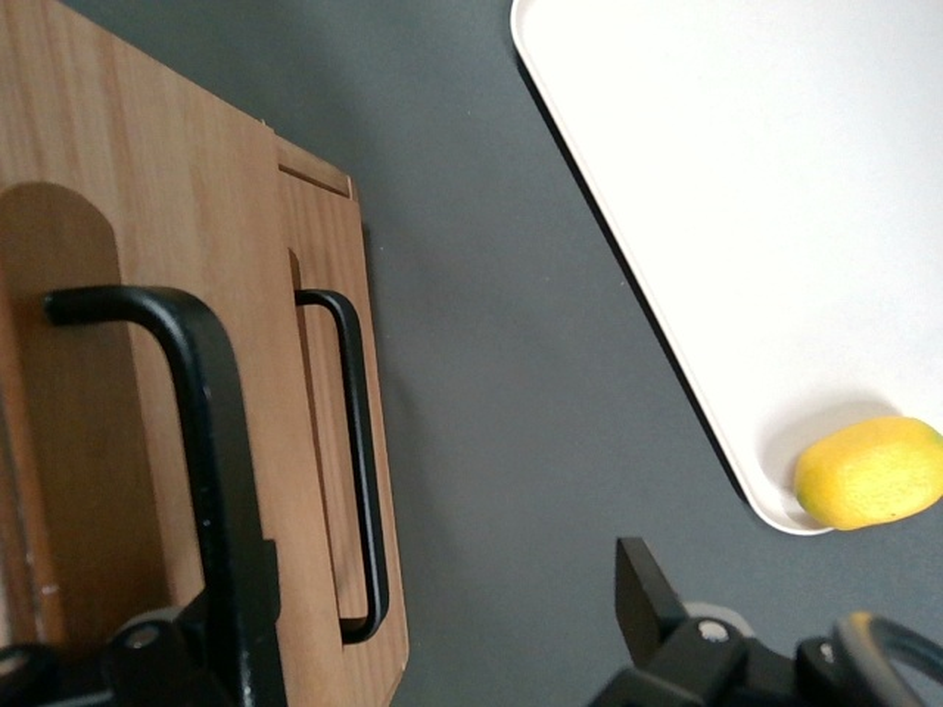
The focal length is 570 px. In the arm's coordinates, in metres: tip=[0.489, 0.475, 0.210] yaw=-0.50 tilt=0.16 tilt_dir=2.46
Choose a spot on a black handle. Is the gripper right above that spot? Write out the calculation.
Black handle: pixel (355, 629)
Going straight down, the gripper lands at: (520, 399)
Offset right in the picture ~ -0.065 m
Offset up in the picture ~ -0.085 m
Picture right, in the arm's axes = (cos(yaw), sin(yaw)) = (cos(-0.50), sin(-0.50)) = (0.878, -0.479)
Picture up, in the arm's axes = (-sin(yaw), cos(yaw)) = (0.479, 0.878)
Move = offset right * picture right + offset up * picture up = -0.065 * (0.878, -0.479) + (-0.085) * (0.479, 0.878) = (-0.098, -0.043) m
Target = tip + move = (0.489, 0.475) + (-0.098, -0.043) = (0.391, 0.432) m
Distance to move = sqrt((-0.098)**2 + (-0.043)**2) = 0.107 m
Lined up (within 0.02 m)? 0.107 >= 0.02, so no
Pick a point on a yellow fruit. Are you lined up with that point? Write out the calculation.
Yellow fruit: pixel (873, 472)
Going straight down, the gripper lands at: (520, 399)
Offset right in the picture ~ 0.195 m
Offset up in the picture ~ -0.030 m
Picture right, in the arm's axes = (cos(yaw), sin(yaw)) = (cos(-0.50), sin(-0.50)) = (0.878, -0.479)
Picture up, in the arm's axes = (-sin(yaw), cos(yaw)) = (0.479, 0.878)
Move = offset right * picture right + offset up * picture up = 0.195 * (0.878, -0.479) + (-0.030) * (0.479, 0.878) = (0.157, -0.120) m
Target = tip + move = (0.489, 0.475) + (0.157, -0.120) = (0.646, 0.355) m
Distance to move = sqrt(0.157**2 + (-0.120)**2) = 0.198 m
Lined up (within 0.02 m)? 0.198 >= 0.02, so no
